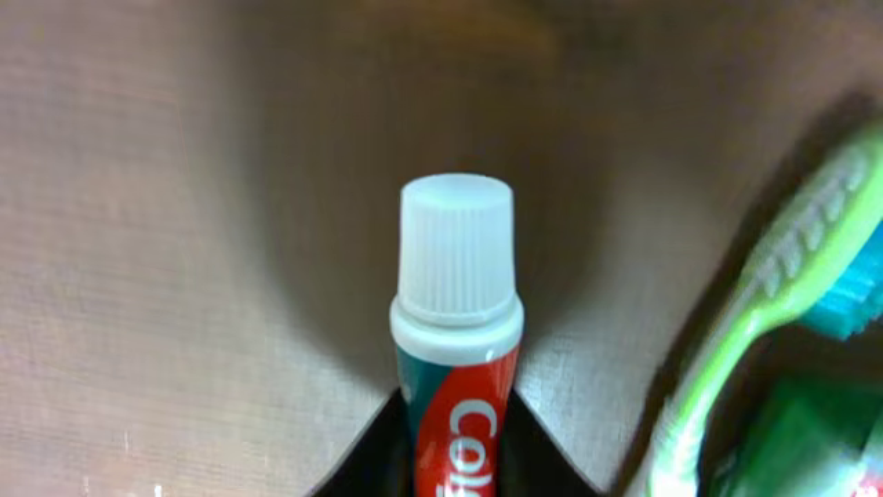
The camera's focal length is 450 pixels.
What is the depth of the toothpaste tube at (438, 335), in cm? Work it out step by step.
Real span ≈ 2.0 cm
Endpoints: (393, 335), (520, 335)
Span in the image = 520 − 393 = 127 px
Depth = focal length × real span / span in the image = 450 × 2.0 / 127 = 7.1 cm
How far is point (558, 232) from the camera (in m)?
0.079
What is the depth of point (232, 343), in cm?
9.4
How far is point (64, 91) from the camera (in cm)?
7.3
